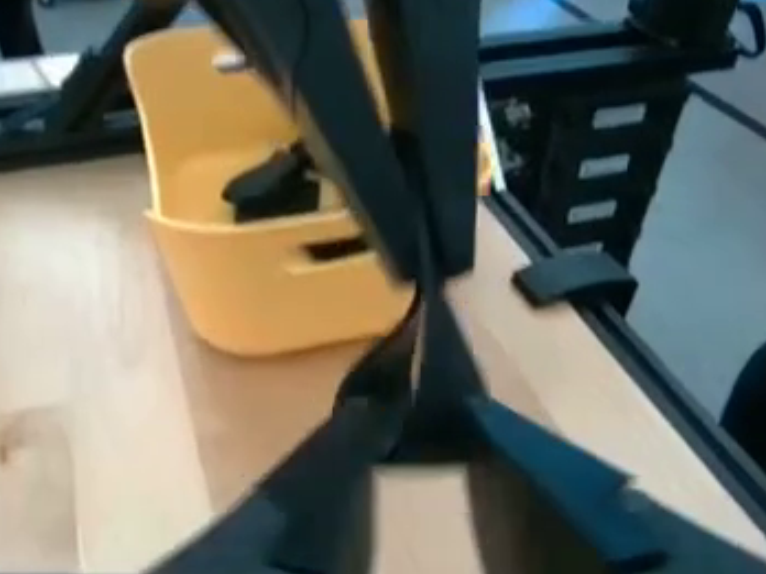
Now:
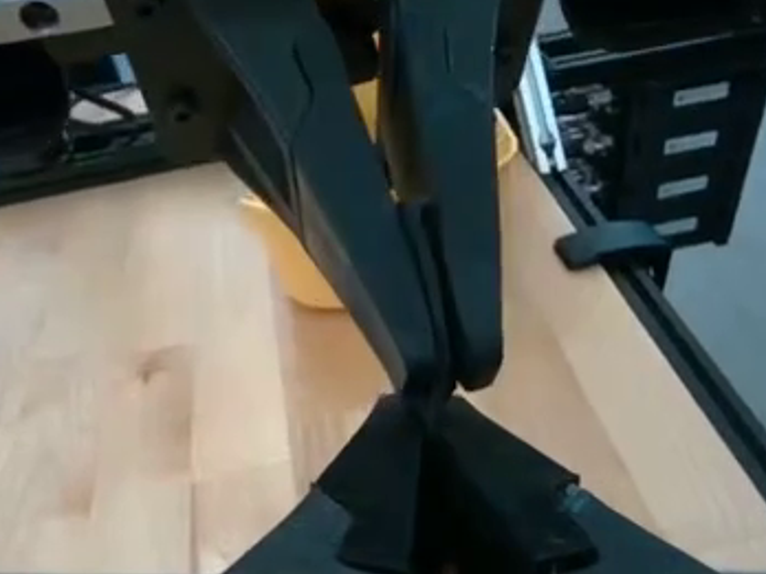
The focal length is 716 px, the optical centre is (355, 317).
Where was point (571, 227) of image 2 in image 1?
[526, 258]
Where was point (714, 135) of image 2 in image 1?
[626, 160]
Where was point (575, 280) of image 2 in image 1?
[543, 320]
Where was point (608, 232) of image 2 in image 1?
[569, 264]
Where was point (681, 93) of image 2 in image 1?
[600, 112]
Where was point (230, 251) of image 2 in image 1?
[110, 278]
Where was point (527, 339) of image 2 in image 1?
[503, 391]
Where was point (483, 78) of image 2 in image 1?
moved
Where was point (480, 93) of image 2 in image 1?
moved
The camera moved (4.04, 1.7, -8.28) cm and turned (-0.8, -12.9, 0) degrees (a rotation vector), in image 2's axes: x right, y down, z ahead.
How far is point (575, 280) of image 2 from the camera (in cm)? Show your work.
In image 1: (543, 320)
Lens distortion: small
Corrected for the turn = (543, 320) rotated by (0.8, 12.9, 0) degrees = (730, 310)
Disparity in x = 730 - 575 = 155 px
Pixels from centre = 730 - 355 = 375 px
Depth = (focal length * move right - pixels from centre * move ahead) / disparity = (716 * 4.04 - 375 * (-8.28)) / 155 = (2892.64 - (-3105)) / 155 = 5997.64 / 155 = 38.7 cm
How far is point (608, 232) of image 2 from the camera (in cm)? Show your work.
In image 1: (569, 264)
Lens distortion: small
Corrected for the turn = (569, 264) rotated by (0.8, 12.9, 0) degrees = (761, 248)
Disparity in x = 761 - 608 = 153 px
Pixels from centre = 761 - 355 = 406 px
Depth = (focal length * move right - pixels from centre * move ahead) / disparity = (716 * 4.04 - 406 * (-8.28)) / 153 = (2892.64 - (-3361.68)) / 153 = 6254.32 / 153 = 40.9 cm
